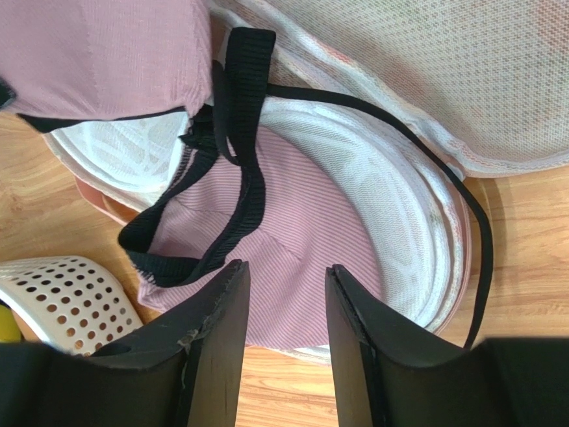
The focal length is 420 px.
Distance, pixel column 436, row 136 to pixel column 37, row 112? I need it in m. 0.188 m
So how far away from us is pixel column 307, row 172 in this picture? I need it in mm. 204 mm
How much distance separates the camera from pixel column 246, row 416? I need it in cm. 37.2 cm
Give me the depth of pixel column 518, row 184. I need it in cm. 18.0 cm
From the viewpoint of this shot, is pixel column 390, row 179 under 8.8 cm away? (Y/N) N
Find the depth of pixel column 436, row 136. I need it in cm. 17.2 cm
